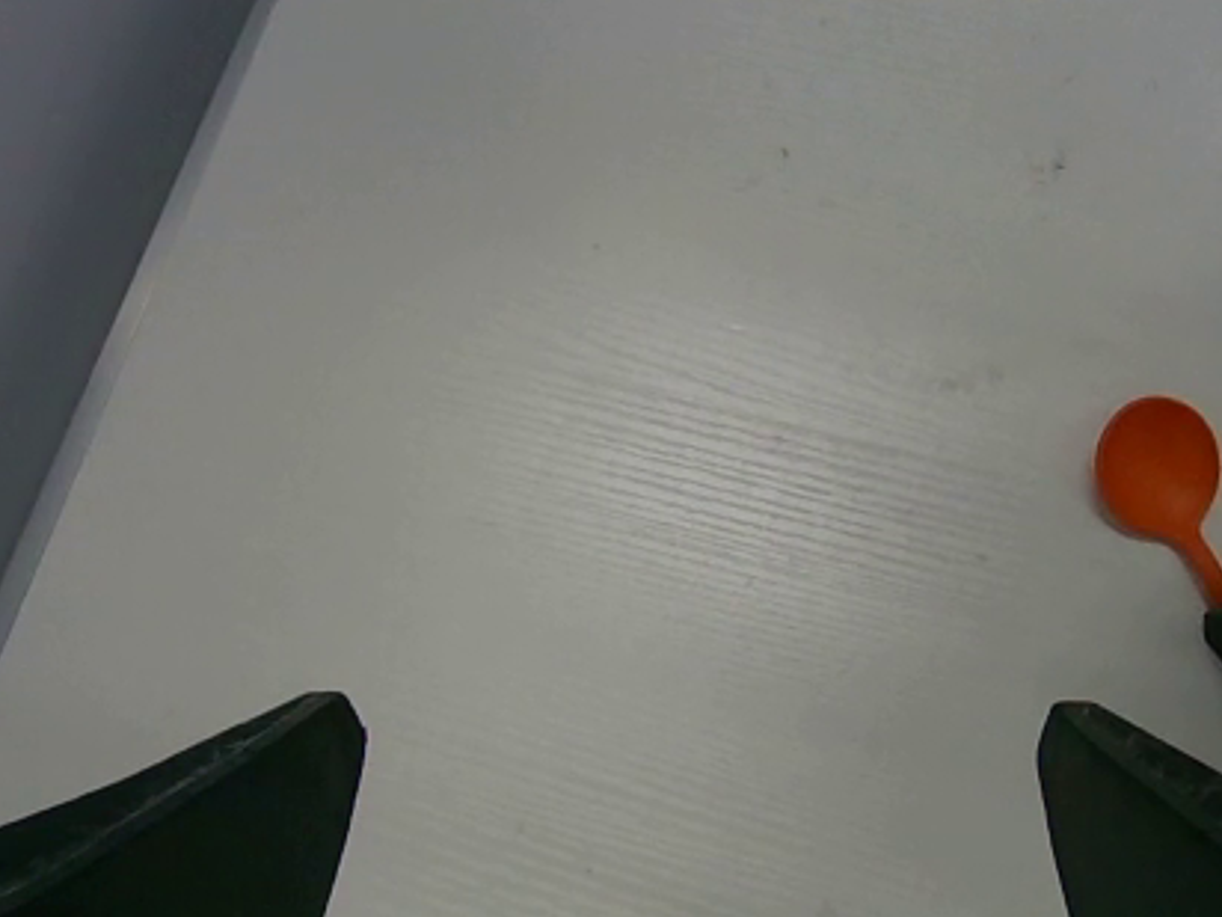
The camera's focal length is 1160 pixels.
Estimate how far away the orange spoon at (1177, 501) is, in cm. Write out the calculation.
True size ≈ 3.6 cm
Opposite edges: (1103, 510), (1218, 497)
Size in pixels = √((1218 − 1103)² + (510 − 497)²) = 116 px
Depth = focal length × true size ÷ size in pixels = 1160 × 3.6 ÷ 116 = 36.0 cm
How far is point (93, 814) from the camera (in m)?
0.100
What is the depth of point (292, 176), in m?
0.394
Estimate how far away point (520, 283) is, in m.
0.385
